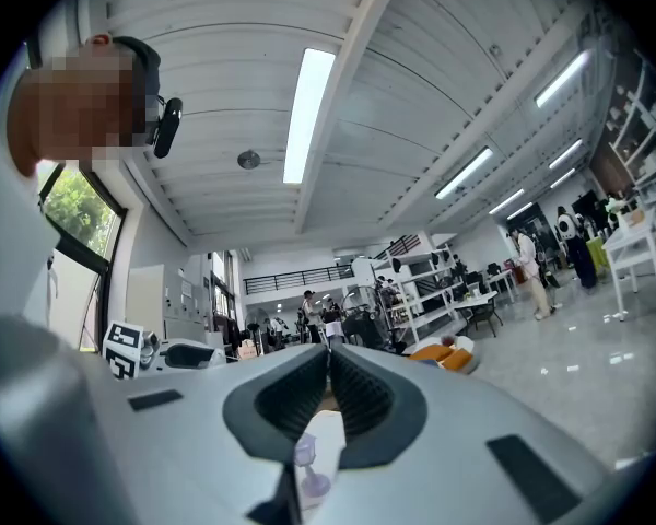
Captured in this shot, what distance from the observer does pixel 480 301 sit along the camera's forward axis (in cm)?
219.0

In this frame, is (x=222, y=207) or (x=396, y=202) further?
(x=396, y=202)

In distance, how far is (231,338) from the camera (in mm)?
3184

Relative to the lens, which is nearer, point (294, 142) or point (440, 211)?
point (294, 142)

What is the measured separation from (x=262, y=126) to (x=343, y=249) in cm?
442.3

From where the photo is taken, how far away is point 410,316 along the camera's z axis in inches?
93.89

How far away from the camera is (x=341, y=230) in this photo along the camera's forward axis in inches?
129.42

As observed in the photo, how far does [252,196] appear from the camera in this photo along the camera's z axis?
2.070m

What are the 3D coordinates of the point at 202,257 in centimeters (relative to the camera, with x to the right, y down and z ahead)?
(-264.6, -10.3, 301.0)

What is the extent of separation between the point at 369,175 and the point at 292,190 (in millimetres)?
1128

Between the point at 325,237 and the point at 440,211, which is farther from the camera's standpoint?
the point at 440,211

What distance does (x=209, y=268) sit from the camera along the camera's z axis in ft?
10.889

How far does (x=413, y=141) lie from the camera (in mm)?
1713

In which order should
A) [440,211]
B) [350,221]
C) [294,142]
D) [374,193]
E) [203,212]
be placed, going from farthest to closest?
1. [440,211]
2. [350,221]
3. [374,193]
4. [203,212]
5. [294,142]

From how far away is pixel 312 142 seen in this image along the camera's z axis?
1.216m

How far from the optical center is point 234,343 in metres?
3.193

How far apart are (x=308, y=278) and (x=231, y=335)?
2.658 meters

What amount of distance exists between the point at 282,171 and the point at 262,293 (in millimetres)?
3733

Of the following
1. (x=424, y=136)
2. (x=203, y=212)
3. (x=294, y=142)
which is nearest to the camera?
(x=294, y=142)

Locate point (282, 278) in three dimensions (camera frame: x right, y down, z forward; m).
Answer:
(-1.377, 0.482, 4.900)

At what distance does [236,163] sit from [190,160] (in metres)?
0.505

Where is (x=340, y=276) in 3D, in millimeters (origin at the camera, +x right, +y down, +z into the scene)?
(408, 442, 5293)

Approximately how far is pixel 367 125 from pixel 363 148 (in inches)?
12.01
